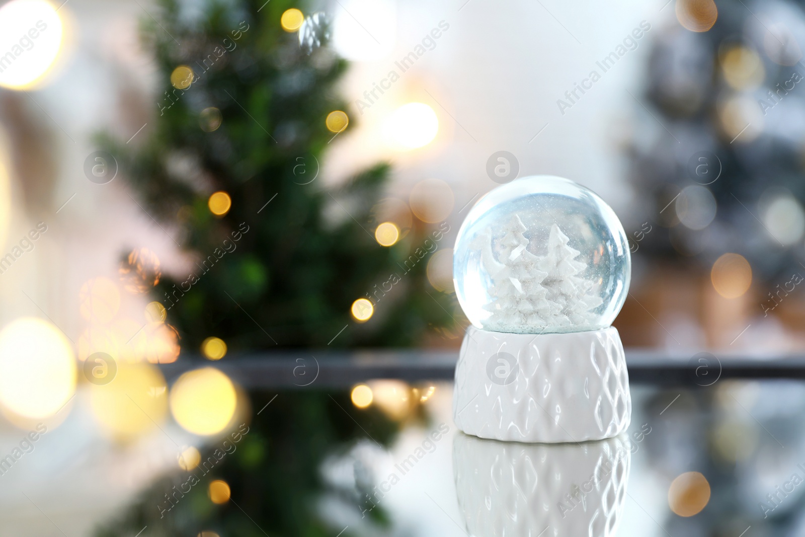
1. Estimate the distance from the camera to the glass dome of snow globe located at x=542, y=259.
approximately 0.320 meters
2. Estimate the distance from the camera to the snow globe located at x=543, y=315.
approximately 0.320 meters
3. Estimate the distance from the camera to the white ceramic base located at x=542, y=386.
approximately 0.307 meters
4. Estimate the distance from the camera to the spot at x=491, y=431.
approximately 0.312 meters
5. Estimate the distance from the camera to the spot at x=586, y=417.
approximately 0.306 meters
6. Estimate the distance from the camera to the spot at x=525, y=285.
approximately 0.321 meters
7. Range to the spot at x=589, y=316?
approximately 0.326 meters
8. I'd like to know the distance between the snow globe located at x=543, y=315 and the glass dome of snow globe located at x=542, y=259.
approximately 0.021 meters
